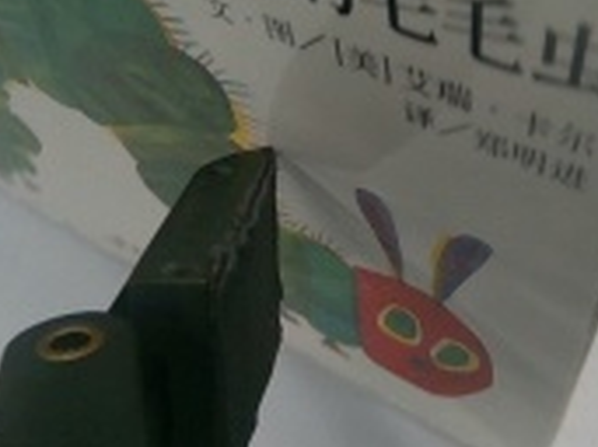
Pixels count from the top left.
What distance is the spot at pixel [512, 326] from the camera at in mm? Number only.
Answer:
97
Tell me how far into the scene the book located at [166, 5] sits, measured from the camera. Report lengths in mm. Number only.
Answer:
84
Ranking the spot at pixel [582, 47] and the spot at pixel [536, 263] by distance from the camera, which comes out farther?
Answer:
spot at pixel [536, 263]
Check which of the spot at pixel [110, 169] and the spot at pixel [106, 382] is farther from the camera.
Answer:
spot at pixel [110, 169]
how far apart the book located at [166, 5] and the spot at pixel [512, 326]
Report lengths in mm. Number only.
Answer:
58
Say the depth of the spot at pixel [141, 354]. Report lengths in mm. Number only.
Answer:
74
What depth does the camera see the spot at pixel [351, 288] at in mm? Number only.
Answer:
121
